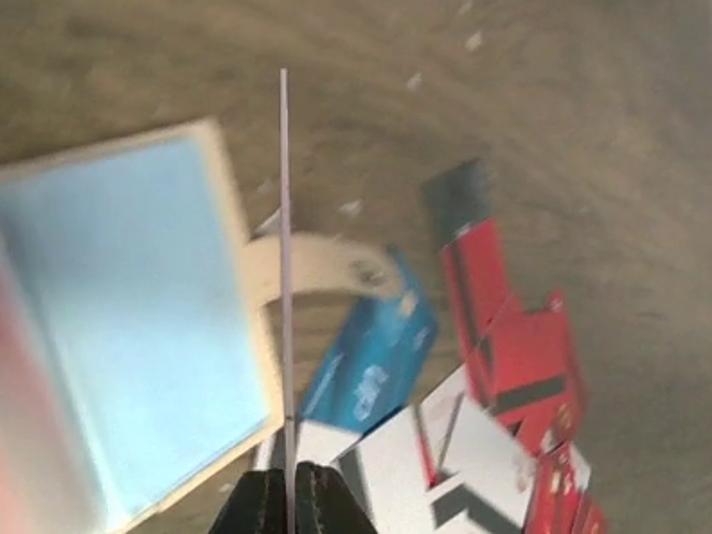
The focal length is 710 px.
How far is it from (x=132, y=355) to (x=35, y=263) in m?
0.04

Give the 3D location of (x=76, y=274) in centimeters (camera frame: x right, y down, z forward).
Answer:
(-7.3, 0.2, 17.7)

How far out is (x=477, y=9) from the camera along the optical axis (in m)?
0.36

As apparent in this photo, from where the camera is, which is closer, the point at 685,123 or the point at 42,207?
the point at 42,207

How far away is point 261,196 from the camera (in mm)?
239

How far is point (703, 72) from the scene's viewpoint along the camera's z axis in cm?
70.6

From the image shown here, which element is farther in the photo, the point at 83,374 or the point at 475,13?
the point at 475,13

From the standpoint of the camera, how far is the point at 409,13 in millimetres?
313

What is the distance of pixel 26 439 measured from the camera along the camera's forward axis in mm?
159

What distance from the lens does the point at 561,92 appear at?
17.36 inches

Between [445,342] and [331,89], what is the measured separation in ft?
0.42

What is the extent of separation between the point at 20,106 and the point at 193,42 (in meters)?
0.06

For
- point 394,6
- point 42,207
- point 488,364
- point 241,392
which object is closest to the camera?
point 42,207

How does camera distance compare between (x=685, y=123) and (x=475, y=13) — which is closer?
(x=475, y=13)

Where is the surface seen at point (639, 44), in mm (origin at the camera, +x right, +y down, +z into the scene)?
(217, -172, 560)

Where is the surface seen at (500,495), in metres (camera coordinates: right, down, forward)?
(0.071, 0.113, 0.359)

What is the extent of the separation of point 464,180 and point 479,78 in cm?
5.6

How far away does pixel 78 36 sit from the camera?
18.5 centimetres

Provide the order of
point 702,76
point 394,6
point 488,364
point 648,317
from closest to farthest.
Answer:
point 394,6, point 488,364, point 648,317, point 702,76

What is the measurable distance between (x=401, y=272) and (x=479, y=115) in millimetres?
105

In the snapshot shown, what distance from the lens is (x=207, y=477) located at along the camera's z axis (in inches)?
8.46

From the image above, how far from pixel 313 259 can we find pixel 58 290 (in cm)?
10.6

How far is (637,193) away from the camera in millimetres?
541
